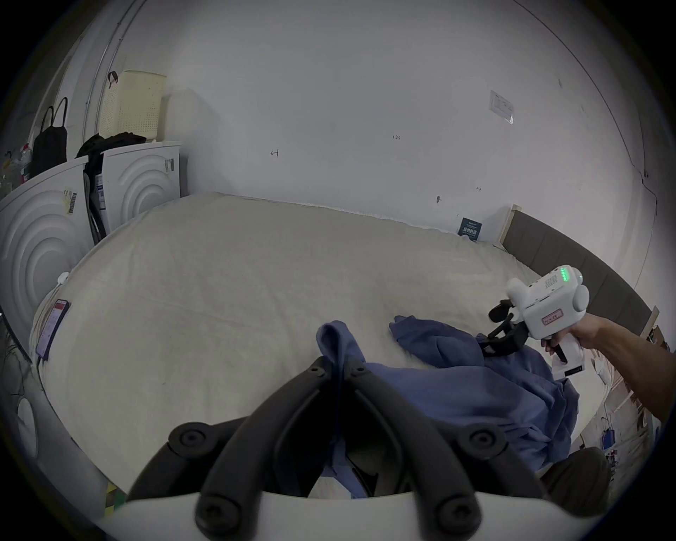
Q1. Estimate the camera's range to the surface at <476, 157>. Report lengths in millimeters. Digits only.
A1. 936

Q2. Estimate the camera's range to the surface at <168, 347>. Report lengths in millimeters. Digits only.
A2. 224

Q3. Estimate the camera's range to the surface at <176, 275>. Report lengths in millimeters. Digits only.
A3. 377

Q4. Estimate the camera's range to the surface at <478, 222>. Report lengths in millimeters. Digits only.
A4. 1138

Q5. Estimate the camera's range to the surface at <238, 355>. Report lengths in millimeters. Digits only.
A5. 250

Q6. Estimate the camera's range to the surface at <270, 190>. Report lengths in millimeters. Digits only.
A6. 1068

